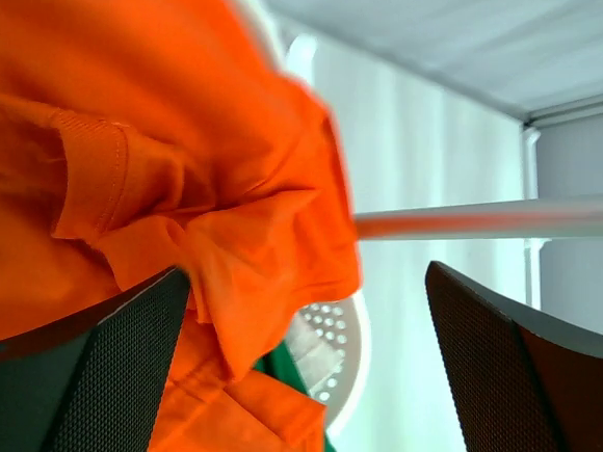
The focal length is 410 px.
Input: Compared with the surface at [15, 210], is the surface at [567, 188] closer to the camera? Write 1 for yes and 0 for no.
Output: 0
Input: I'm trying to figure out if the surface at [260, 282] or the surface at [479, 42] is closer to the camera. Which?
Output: the surface at [260, 282]
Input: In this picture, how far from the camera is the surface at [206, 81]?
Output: about 0.170 meters
